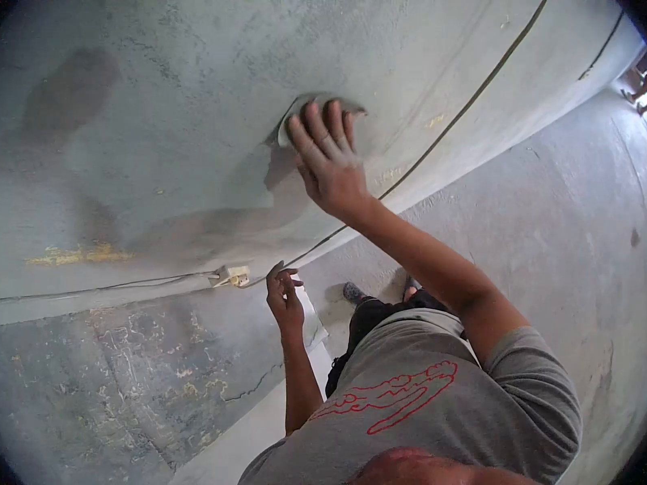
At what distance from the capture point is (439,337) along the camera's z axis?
0.373 m

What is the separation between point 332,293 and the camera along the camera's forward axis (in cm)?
151.9

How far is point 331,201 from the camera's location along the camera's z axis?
325 mm

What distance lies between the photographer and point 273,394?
2.701 ft

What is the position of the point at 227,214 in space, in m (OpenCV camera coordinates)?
(-0.170, -0.050, 0.417)

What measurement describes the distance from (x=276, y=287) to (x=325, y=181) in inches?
10.30

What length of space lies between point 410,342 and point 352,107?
14.59 inches

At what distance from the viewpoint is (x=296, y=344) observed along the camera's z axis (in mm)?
469

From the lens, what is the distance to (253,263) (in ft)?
2.589

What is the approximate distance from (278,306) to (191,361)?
43.2 centimetres

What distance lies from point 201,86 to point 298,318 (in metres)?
0.428

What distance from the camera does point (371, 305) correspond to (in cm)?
84.1

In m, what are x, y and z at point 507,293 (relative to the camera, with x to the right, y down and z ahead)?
(1.108, 0.305, 1.170)

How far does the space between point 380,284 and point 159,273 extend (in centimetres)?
123.3

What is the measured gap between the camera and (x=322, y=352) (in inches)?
53.17

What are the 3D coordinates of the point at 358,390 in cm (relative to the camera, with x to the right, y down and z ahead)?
(5.3, 21.6, 31.5)

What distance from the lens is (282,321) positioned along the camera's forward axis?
47.7 centimetres

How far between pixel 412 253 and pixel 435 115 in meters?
0.277
